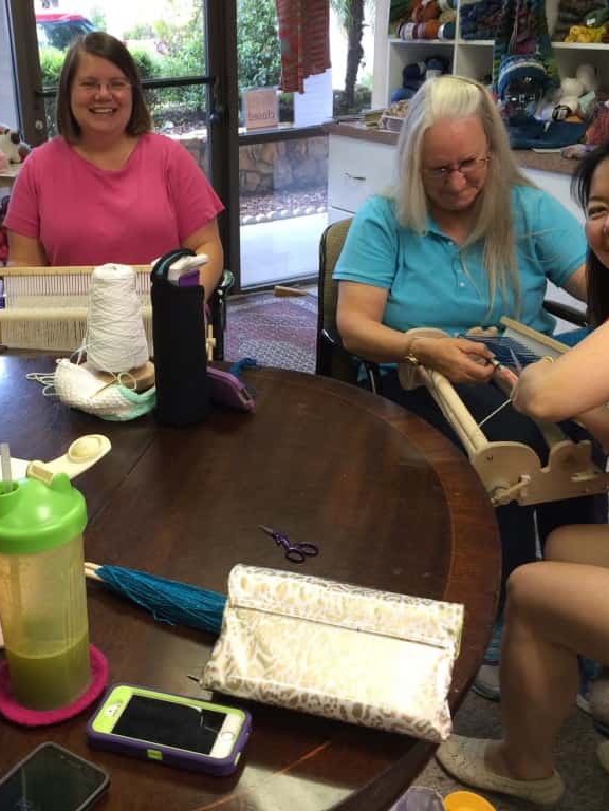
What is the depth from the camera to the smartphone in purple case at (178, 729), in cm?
78.2
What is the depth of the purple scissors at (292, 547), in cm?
106.0
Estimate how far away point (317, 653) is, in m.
0.82
